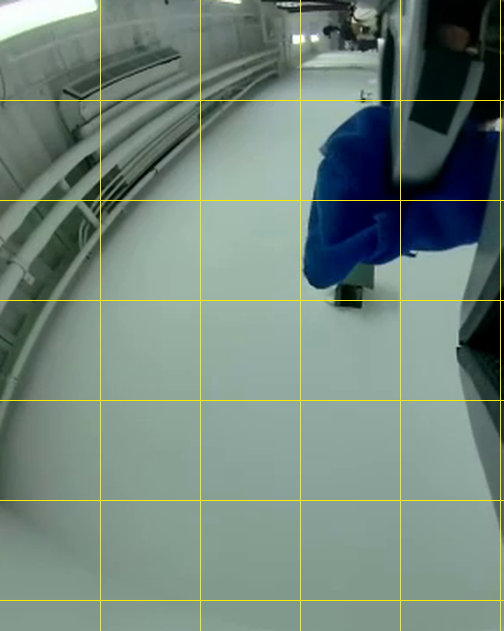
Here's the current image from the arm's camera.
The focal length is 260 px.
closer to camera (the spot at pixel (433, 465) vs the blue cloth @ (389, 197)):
blue cloth @ (389, 197)
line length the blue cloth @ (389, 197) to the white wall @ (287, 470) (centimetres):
74.1
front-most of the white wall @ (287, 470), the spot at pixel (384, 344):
white wall @ (287, 470)
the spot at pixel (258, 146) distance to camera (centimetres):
199.1
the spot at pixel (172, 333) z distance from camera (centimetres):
106.1
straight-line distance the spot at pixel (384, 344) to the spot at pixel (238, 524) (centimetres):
71.8
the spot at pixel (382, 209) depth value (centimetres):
11.5
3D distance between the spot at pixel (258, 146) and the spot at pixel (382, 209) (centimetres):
227.2
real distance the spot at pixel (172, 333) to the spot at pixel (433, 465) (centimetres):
101.5
